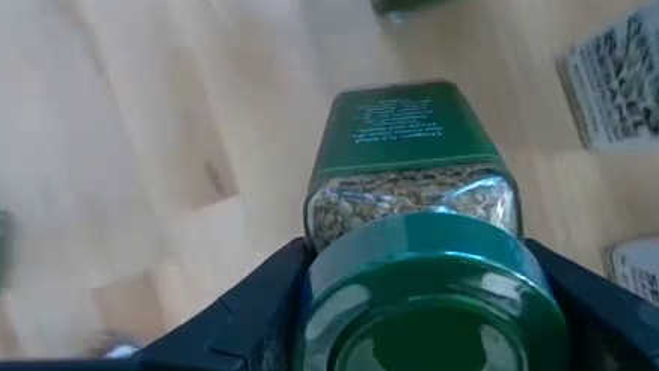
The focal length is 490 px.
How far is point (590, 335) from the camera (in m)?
0.070
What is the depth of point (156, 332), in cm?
24.1
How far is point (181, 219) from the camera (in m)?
0.240
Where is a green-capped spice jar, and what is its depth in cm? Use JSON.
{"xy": [432, 356], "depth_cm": 7.1}
